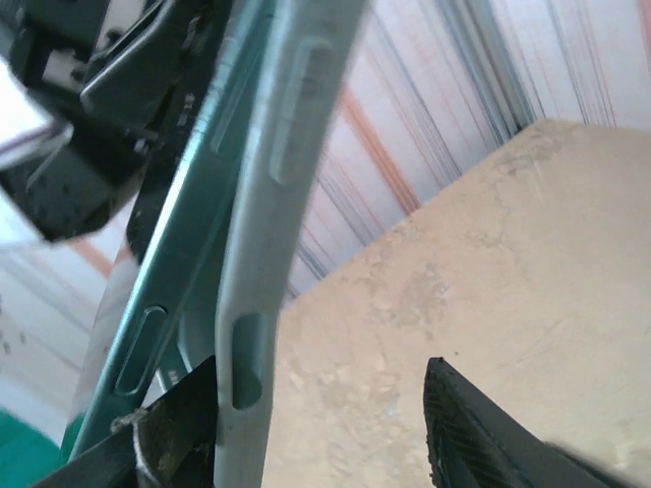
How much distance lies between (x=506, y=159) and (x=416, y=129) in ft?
0.547

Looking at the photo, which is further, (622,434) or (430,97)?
(430,97)

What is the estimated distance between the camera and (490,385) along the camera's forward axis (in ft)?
1.310

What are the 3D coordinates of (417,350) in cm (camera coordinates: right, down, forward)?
(11.5, 13.3, 48.8)

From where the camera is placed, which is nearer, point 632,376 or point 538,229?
point 632,376

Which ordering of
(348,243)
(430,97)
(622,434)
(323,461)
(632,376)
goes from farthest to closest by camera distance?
(348,243), (430,97), (323,461), (632,376), (622,434)

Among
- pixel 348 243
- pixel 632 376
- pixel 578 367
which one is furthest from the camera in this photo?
pixel 348 243

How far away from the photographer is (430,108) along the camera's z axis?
0.737 meters

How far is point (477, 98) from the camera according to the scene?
746mm

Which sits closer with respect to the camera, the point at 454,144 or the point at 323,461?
the point at 323,461

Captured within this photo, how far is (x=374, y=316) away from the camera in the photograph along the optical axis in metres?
0.582

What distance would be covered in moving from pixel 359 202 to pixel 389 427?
17.46 inches

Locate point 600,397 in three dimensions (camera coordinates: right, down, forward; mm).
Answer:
(234, 131, 335)

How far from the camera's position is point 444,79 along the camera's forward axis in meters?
0.721

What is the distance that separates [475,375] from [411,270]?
0.219m

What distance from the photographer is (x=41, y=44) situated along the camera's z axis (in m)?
0.130

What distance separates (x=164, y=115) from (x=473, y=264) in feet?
1.619

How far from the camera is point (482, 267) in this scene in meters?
0.528

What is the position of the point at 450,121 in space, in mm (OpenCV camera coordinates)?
(239, -226, 753)

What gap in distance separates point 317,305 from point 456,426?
0.620m

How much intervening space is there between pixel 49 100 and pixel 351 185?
2.110ft

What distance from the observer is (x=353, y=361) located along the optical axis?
539 mm

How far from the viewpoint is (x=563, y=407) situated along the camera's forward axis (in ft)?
1.137
